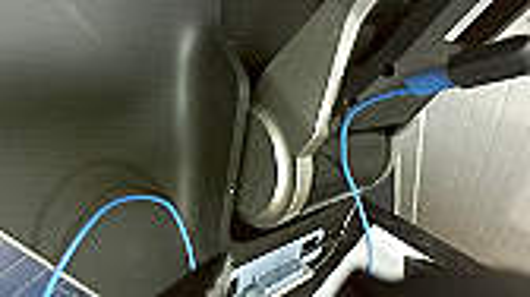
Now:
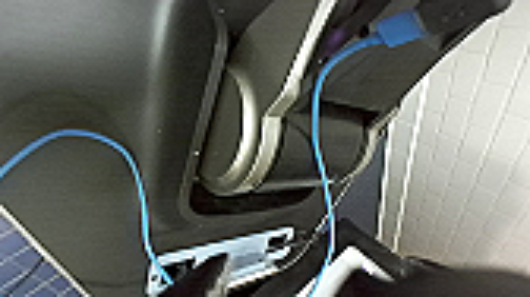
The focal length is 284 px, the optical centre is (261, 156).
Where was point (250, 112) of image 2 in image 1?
[282, 152]
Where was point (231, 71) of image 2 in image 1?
[257, 113]
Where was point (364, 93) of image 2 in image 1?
[388, 114]
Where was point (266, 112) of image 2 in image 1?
[298, 154]
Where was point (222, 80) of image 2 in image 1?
[247, 121]
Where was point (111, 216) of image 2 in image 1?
[162, 260]
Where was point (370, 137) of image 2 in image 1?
[393, 145]
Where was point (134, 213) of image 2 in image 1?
[180, 252]
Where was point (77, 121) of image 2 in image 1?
[119, 185]
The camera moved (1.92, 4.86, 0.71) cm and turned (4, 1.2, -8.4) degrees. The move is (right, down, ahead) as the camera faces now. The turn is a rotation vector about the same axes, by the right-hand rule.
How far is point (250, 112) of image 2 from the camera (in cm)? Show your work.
Match in image 1: (282, 152)
Lens distortion: small
Corrected for the turn = (282, 152) rotated by (-4, -1.2, 8.4) degrees = (275, 174)
Shift in y = 174 - 112 = 62 px
Pixels from centre = 174 - 156 = 18 px
Depth = (focal length * move down - pixels from centre * move ahead) / shift = (284 * 4.86 - 18 * 0.71) / 62 = (1380.24 - 12.78) / 62 = 1367.46 / 62 = 22.1 cm
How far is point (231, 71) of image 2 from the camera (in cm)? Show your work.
Match in image 1: (257, 113)
Lens distortion: small
Corrected for the turn = (257, 113) rotated by (-4, -1.2, 8.4) degrees = (256, 132)
Shift in y = 132 - 71 = 61 px
Pixels from centre = 132 - 156 = -24 px
Depth = (focal length * move down - pixels from centre * move ahead) / shift = (284 * 4.86 - (-24) * 0.71) / 61 = (1380.24 - (-17.04)) / 61 = 1397.28 / 61 = 22.9 cm
